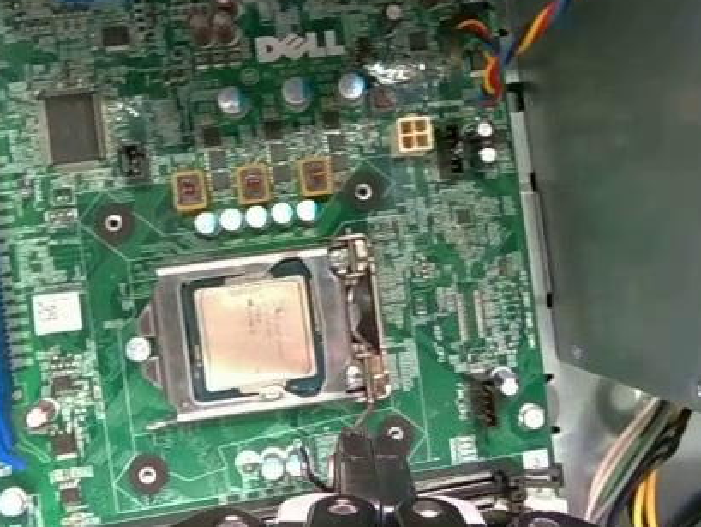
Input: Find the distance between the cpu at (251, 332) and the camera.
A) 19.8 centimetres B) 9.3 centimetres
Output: A) 19.8 centimetres
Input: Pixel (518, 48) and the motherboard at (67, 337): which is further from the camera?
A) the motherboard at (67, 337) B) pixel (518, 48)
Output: A) the motherboard at (67, 337)
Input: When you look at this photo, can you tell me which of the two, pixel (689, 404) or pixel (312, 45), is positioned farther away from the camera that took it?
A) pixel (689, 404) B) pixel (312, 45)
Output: B) pixel (312, 45)
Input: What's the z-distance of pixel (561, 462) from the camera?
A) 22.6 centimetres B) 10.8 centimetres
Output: A) 22.6 centimetres
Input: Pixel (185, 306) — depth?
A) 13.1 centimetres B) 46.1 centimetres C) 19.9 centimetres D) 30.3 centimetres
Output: C) 19.9 centimetres
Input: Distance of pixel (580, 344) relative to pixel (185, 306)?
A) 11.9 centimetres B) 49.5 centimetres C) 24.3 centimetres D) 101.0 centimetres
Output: A) 11.9 centimetres
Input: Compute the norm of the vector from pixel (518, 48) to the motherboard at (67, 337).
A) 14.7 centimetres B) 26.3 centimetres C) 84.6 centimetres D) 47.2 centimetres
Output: A) 14.7 centimetres
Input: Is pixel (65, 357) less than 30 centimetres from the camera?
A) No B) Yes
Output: B) Yes
